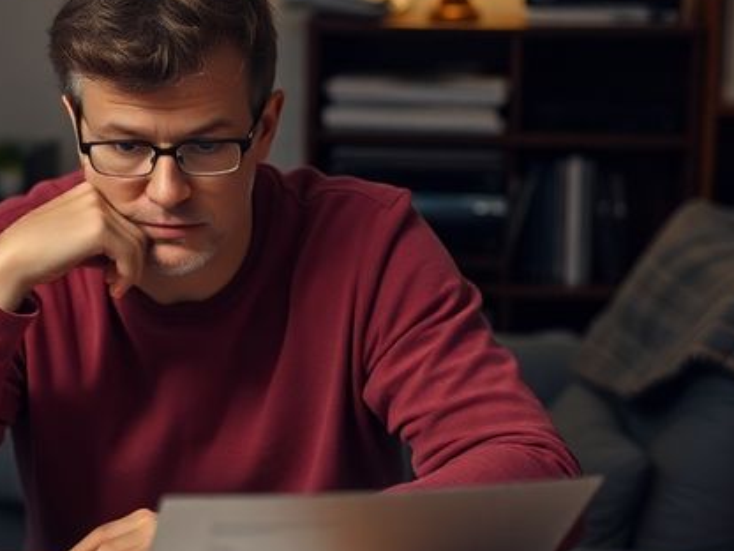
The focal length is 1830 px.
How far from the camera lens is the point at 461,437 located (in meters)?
1.55

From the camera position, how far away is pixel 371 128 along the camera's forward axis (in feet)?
12.2

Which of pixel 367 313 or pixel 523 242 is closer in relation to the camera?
pixel 367 313

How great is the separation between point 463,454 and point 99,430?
36 cm

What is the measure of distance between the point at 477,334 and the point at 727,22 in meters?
2.21

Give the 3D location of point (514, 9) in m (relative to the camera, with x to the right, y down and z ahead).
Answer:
(0.31, -0.57, 4.01)

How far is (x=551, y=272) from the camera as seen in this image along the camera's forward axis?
3863 mm

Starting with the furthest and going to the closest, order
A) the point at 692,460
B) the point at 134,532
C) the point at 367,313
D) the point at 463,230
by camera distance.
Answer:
the point at 463,230, the point at 692,460, the point at 367,313, the point at 134,532

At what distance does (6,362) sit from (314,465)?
32 centimetres

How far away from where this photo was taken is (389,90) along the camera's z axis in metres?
3.73

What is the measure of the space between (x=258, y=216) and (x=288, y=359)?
0.15 meters

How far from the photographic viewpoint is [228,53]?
5.16ft

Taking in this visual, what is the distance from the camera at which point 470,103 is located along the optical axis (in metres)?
3.73

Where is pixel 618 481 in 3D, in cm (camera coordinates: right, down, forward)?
(33, 27, 246)

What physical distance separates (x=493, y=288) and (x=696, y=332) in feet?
4.25

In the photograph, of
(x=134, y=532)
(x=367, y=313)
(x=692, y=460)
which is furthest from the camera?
(x=692, y=460)

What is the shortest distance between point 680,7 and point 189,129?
7.71ft

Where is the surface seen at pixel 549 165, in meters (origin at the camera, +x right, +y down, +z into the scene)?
(0.37, -0.23, 3.84)

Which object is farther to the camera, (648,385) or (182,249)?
(648,385)

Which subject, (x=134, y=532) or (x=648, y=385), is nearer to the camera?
(x=134, y=532)

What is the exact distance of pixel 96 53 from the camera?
5.03ft

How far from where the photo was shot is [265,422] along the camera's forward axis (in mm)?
1681

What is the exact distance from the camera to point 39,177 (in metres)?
4.05
